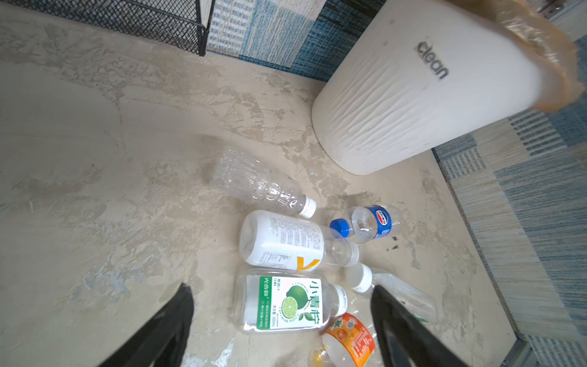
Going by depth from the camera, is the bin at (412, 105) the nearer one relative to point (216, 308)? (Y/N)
N.

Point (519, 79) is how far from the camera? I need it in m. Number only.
0.226

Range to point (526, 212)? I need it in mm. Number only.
570

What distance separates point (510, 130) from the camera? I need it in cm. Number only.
60.0

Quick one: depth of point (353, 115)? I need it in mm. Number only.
364

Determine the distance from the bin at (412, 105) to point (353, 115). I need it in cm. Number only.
9.2

